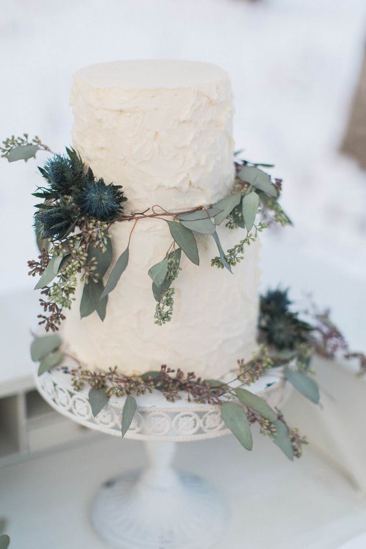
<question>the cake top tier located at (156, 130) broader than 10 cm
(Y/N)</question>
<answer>Y.</answer>
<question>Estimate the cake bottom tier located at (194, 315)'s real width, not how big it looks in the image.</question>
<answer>About 20.3 cm.</answer>
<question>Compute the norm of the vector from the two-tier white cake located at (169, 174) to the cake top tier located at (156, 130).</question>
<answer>About 4.6 cm.</answer>
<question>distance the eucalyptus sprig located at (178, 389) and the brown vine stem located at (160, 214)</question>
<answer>About 18.2 cm.</answer>
